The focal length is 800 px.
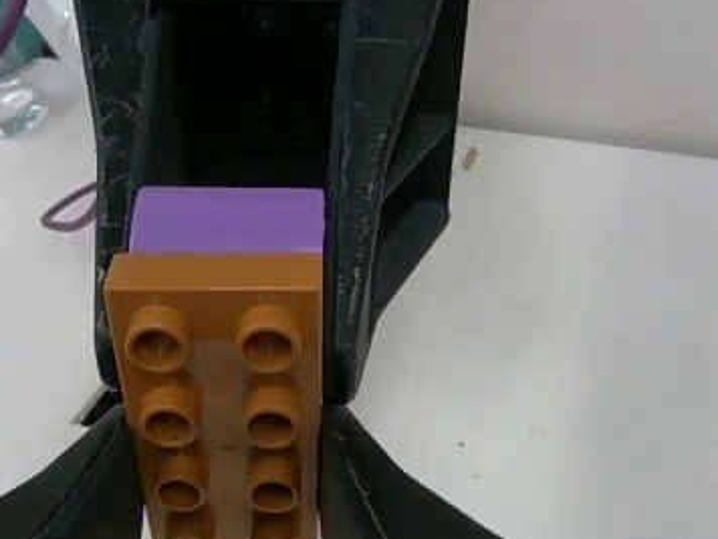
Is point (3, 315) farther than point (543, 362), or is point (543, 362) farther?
point (3, 315)

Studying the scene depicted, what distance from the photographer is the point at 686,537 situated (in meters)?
0.403

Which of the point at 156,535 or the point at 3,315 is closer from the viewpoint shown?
the point at 156,535

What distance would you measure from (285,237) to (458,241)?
0.470 metres

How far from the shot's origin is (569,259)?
22.15 inches

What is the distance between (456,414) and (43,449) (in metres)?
0.251

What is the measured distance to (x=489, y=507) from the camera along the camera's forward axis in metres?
0.422

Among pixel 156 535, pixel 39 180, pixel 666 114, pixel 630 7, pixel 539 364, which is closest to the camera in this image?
pixel 156 535

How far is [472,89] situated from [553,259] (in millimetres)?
195

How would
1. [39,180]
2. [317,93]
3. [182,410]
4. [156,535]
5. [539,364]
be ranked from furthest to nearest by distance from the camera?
[39,180], [539,364], [317,93], [156,535], [182,410]

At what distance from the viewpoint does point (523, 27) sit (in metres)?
0.639

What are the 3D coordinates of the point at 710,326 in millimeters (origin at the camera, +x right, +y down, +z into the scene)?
(211, 35, 507)

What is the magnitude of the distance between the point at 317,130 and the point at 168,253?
8.0 cm

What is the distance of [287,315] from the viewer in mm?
115

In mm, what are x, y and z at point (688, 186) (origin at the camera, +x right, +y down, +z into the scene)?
(236, -59, 611)

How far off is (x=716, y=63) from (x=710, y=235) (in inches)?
5.01

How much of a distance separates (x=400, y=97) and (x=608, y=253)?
0.450 meters

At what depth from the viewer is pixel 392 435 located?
46.0 cm

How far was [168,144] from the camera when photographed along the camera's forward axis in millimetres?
153

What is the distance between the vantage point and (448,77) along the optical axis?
7.35 inches

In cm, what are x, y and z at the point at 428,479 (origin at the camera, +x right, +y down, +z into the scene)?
(3.7, 11.5, 43.7)

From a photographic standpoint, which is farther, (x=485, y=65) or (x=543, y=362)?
(x=485, y=65)

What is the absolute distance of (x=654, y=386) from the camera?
0.476 meters
